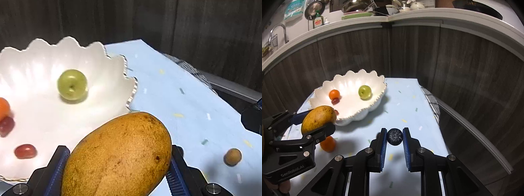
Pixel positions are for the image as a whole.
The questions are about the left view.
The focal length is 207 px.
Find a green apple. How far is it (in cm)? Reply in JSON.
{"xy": [72, 84], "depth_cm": 30.2}
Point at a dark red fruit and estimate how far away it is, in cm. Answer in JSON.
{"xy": [6, 125], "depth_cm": 26.6}
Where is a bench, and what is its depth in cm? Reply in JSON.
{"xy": [186, 110], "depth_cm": 31.3}
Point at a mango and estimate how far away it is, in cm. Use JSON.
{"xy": [115, 174], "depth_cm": 8.7}
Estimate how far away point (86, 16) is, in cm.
58.7
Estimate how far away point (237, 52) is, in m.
0.404
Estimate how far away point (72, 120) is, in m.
0.297
